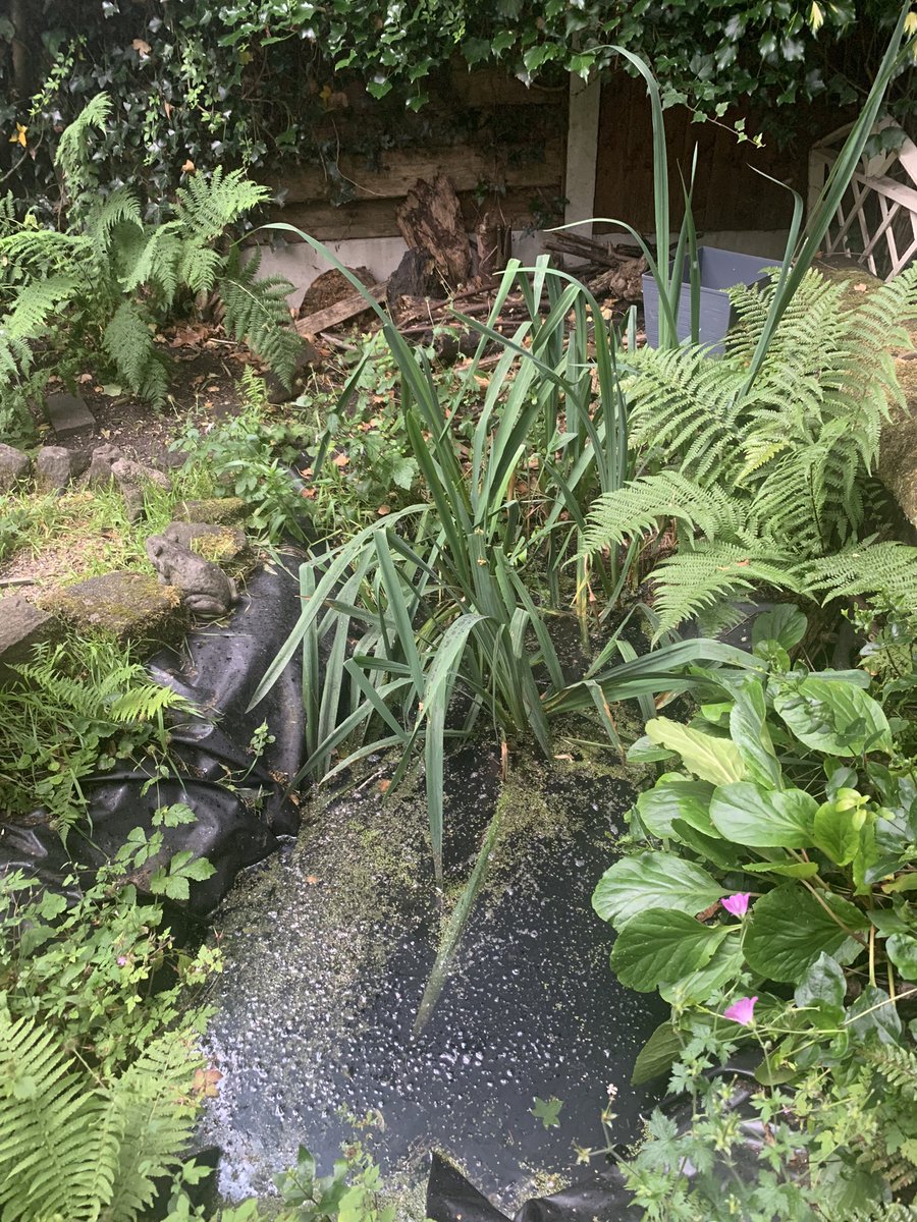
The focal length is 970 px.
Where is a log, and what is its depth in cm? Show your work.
Pixel: (436, 227)
Opposite edges: (418, 178), (459, 285)
Size in the image = √((459 − 418)² + (285 − 178)²) = 115 px
True size ≈ 39.3 cm
Distance = focal length × true size / size in the image = 970 × 39.3 / 115 = 331.5 cm
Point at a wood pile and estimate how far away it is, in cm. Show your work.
Pixel: (467, 270)
Opposite edges: (299, 319), (641, 256)
Size in the image = √((641 − 299)² + (319 − 256)²) = 348 px
True size ≈ 120.2 cm
Distance = focal length × true size / size in the image = 970 × 120.2 / 348 = 335.0 cm
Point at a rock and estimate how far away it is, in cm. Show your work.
Pixel: (118, 606)
Opposite edges: (43, 601), (178, 610)
Size in the image = √((178 − 43)² + (610 − 601)²) = 135 px
True size ≈ 27.9 cm
Distance = focal length × true size / size in the image = 970 × 27.9 / 135 = 200.5 cm
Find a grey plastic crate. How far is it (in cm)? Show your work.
Pixel: (710, 293)
Opposite edges: (647, 335), (772, 259)
Size in the image = √((772 − 647)² + (335 − 259)²) = 146 px
True size ≈ 41.6 cm
Distance = focal length × true size / size in the image = 970 × 41.6 / 146 = 276.4 cm
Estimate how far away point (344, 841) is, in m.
1.94
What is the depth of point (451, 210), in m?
3.35
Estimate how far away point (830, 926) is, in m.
1.41
